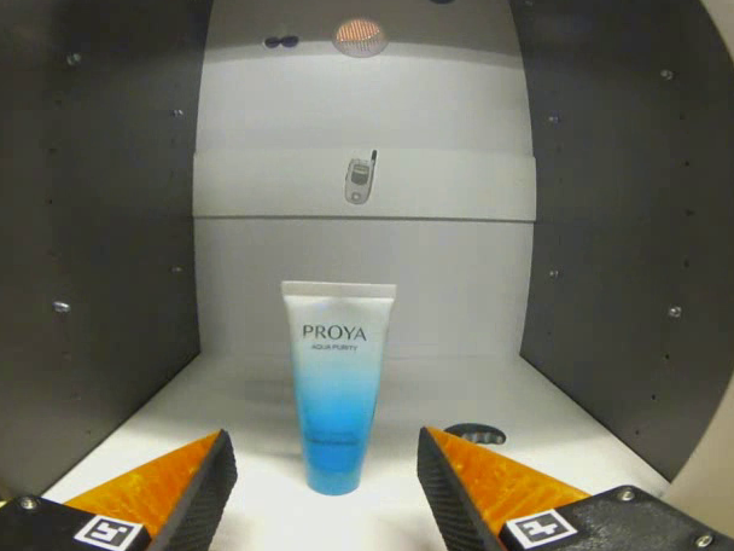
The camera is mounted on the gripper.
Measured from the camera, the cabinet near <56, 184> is 15.8 centimetres away.
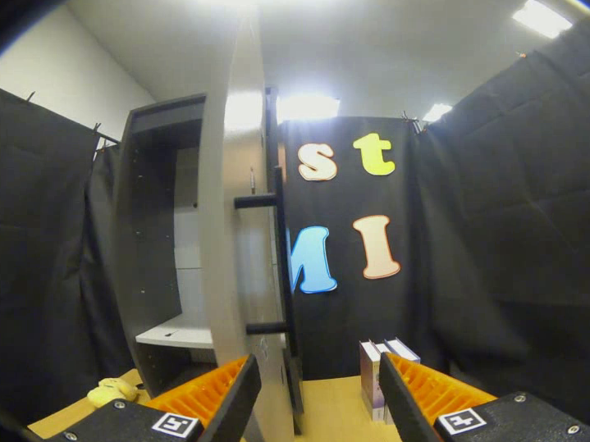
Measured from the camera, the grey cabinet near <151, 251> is 63.5 centimetres away.
